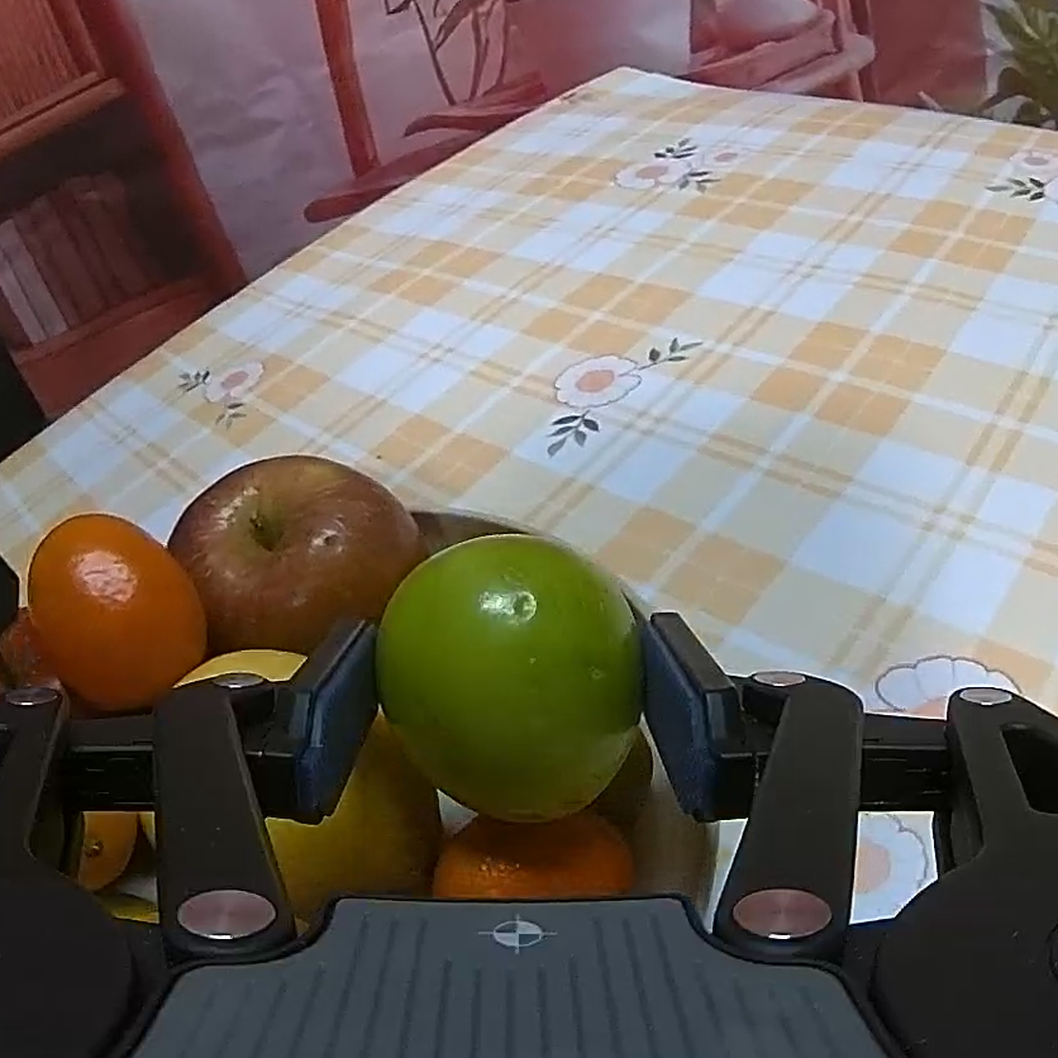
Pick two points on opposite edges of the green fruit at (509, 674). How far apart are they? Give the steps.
Real span ≈ 4.2 cm
Endpoints: (509, 534), (509, 820)
Apparent span = 820 - 534 = 286 px
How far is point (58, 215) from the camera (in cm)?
62.9
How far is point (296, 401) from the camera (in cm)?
37.0
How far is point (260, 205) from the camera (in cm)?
66.6
